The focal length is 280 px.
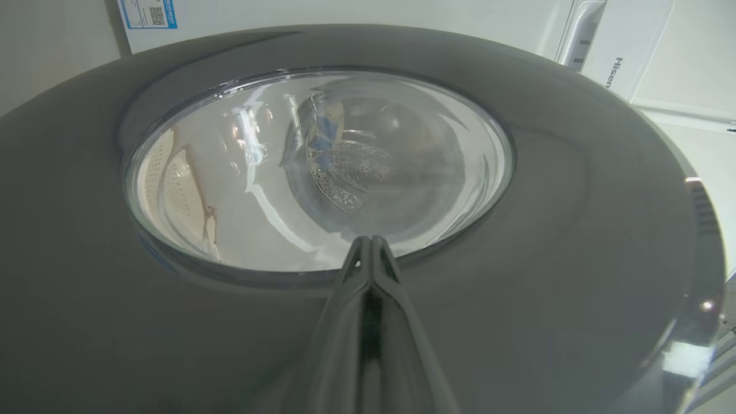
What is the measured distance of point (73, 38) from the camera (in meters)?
0.444
